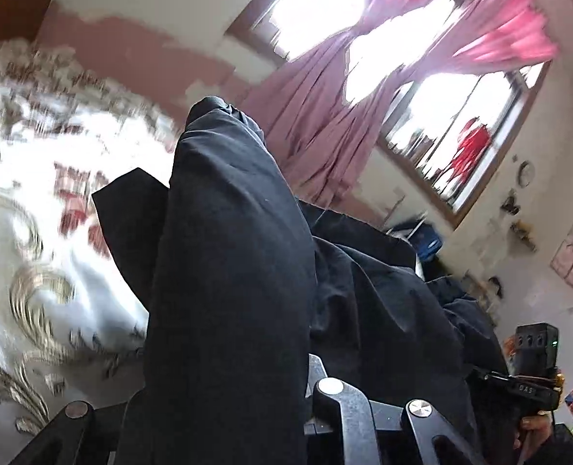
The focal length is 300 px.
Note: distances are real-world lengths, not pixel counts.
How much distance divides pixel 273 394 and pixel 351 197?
5.012 feet

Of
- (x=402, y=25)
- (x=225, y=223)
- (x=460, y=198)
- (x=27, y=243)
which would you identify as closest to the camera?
(x=225, y=223)

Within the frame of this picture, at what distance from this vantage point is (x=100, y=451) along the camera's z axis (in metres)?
0.052

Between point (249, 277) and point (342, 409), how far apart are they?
0.046 metres

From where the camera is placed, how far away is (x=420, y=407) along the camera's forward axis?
0.229ft

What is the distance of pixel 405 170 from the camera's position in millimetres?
1559

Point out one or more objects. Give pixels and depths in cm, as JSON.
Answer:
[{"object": "large dark navy garment", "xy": [233, 284], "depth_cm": 8.1}]

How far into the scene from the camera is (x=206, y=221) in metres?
0.088

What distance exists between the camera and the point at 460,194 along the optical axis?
1733mm

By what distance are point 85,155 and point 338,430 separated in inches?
15.86

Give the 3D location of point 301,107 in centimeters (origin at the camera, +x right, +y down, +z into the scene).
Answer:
(7.7, -55.2, 124.1)

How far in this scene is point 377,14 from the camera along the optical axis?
114.0 centimetres

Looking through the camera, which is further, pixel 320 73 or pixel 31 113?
pixel 320 73

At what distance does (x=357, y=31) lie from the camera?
119.5 cm

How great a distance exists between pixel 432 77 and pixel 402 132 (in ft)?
1.302

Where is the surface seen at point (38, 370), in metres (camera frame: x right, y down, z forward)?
(-0.139, 0.078, 0.112)

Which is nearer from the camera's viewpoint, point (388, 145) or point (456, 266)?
point (388, 145)

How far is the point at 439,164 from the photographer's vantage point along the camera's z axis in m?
1.645
